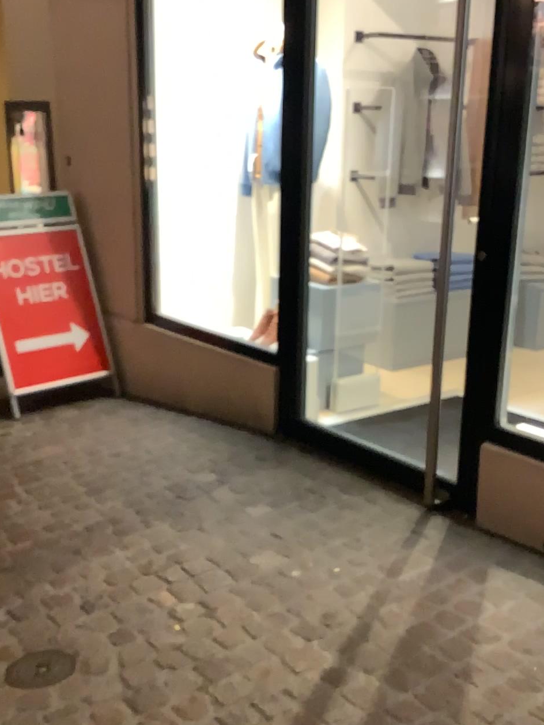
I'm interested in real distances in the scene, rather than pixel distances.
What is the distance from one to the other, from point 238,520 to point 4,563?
0.84m

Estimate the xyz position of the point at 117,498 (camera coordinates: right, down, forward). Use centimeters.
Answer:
(-62, 54, 367)

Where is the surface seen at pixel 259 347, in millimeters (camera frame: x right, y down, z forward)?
(-58, -72, 4398)

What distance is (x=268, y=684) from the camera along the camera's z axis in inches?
94.7

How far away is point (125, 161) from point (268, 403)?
1.56 m

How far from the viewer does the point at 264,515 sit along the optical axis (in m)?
3.46

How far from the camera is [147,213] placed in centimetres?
487

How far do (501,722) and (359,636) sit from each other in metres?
0.51

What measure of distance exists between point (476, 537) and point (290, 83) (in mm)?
1936

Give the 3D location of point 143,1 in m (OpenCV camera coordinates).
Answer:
(-0.64, -1.79, 4.62)

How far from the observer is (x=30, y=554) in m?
3.20

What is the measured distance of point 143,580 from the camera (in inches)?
118

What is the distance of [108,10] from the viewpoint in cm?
486

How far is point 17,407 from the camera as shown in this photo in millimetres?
4980

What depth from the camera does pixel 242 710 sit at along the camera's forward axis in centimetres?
230

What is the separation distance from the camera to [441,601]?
279 cm
